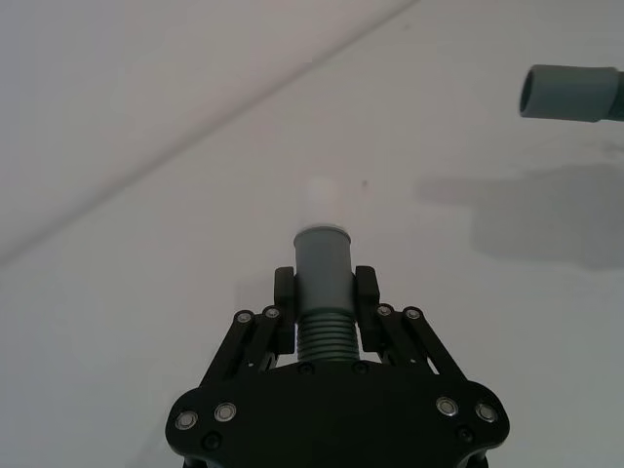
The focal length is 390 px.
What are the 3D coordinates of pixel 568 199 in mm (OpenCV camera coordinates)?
(156, -22, 230)

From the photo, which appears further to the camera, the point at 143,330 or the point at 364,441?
the point at 143,330

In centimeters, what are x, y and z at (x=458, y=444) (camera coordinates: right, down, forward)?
(3.4, 4.8, 8.7)

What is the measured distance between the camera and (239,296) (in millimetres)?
183

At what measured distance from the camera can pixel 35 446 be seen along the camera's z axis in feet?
0.455

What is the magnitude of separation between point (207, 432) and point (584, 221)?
23.0 cm

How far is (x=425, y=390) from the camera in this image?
0.100 m

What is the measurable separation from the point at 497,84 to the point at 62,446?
363 millimetres

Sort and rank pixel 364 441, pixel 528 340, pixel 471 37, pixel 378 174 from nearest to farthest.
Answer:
pixel 364 441, pixel 528 340, pixel 378 174, pixel 471 37

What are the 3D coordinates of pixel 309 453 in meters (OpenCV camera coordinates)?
(0.000, 0.047, 0.081)

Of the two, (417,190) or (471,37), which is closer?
(417,190)

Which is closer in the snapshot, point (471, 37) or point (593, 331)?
point (593, 331)

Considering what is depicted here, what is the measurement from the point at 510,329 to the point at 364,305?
0.081 m

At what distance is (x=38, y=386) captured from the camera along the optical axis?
0.153 meters

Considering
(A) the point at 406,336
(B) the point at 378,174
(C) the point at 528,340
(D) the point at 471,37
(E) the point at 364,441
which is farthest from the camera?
(D) the point at 471,37

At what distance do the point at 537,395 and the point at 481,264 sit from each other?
65 millimetres

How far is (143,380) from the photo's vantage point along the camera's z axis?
15.5 centimetres

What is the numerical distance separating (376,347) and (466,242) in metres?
0.100

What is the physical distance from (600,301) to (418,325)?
0.119m

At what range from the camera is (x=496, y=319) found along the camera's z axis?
0.178m

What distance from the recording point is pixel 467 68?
0.330 metres

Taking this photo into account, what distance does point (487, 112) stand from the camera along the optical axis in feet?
0.940

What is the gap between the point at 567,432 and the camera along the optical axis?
0.148 metres
